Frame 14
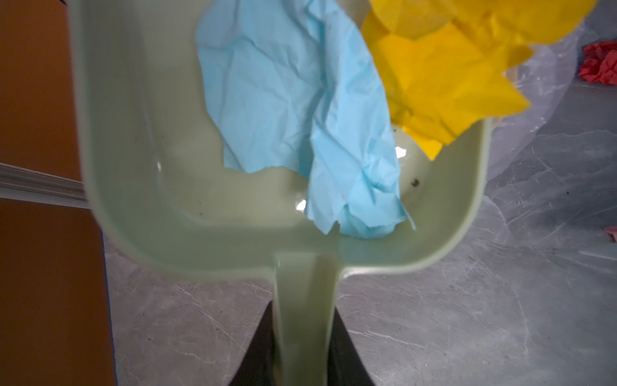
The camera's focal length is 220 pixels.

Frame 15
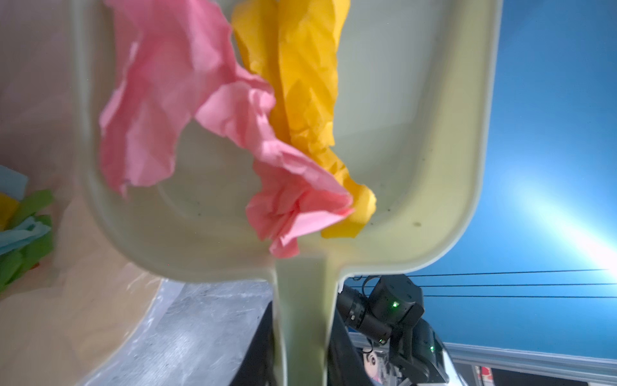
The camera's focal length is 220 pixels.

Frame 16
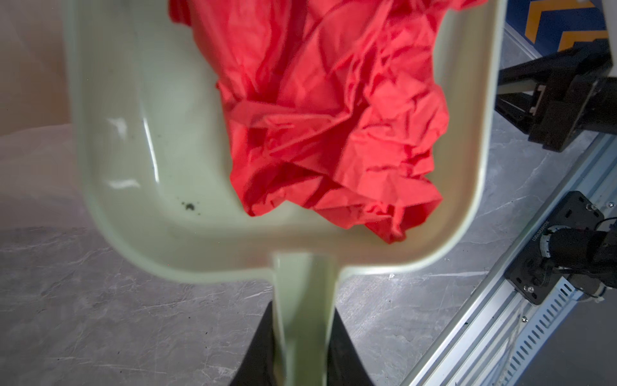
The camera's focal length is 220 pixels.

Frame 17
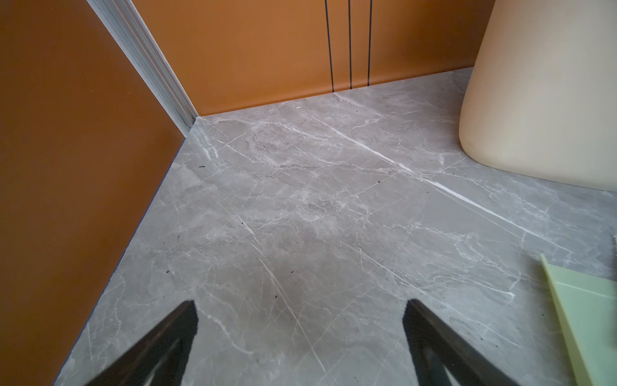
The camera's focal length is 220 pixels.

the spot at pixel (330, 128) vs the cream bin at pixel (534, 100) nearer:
the cream bin at pixel (534, 100)
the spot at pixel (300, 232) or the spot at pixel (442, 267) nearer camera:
the spot at pixel (442, 267)
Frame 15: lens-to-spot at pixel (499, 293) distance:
69.5 cm
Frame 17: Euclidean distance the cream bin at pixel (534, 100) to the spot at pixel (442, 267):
15.9 cm
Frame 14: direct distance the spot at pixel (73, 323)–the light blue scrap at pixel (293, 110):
62.7 cm
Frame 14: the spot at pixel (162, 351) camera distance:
40.5 cm
